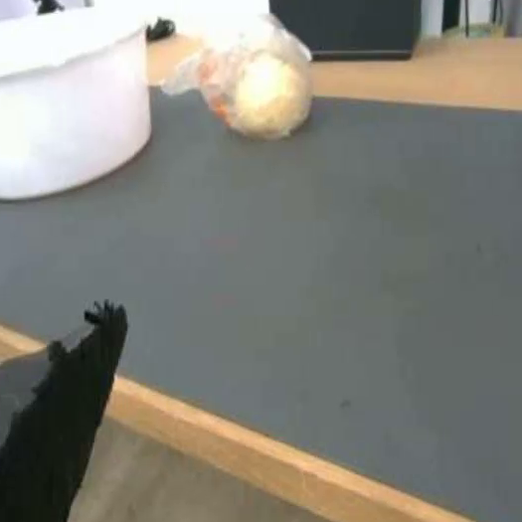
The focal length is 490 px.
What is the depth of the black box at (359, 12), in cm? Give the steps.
Physical size: about 20.4 cm
Opposite edges: (271, 12), (420, 12)
Apparent size = 420 - 271 = 149 px
Depth = focal length * physical size / apparent size = 490 * 20.4 / 149 = 67.1 cm
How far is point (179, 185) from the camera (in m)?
0.460
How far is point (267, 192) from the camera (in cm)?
43.1
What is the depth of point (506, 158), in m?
0.429
